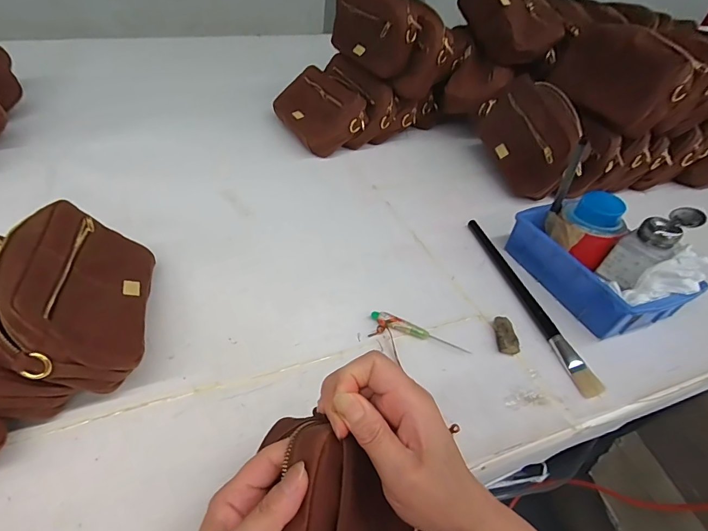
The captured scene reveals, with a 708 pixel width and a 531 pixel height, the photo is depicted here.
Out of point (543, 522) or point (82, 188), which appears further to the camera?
point (543, 522)

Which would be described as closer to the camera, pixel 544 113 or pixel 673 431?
pixel 544 113

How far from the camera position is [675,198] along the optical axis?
0.910 m

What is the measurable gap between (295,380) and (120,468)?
0.577 feet

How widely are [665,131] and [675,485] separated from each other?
2.127 feet

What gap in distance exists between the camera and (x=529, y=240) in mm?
582

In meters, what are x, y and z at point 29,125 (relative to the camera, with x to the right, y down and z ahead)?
(-0.580, -0.249, 0.688)

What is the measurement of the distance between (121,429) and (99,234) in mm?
215

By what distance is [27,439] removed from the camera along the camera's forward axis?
323 mm

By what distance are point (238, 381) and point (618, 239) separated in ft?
1.630

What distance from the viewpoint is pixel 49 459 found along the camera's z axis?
0.313 meters

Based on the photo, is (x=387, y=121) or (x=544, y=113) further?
(x=387, y=121)

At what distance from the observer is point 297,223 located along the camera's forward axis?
24.35 inches

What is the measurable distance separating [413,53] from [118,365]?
0.687 meters

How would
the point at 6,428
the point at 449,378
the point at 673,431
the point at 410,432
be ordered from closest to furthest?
the point at 410,432, the point at 6,428, the point at 449,378, the point at 673,431

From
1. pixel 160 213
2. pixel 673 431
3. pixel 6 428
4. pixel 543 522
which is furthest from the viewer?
pixel 543 522

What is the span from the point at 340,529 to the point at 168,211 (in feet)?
1.755

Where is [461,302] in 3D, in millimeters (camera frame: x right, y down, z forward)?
(137, 51, 535)

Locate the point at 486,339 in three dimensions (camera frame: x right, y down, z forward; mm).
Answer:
(155, 89, 487)

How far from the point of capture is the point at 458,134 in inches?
34.34

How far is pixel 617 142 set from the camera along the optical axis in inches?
27.95

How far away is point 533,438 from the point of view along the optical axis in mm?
395

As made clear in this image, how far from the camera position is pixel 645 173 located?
77.7 centimetres
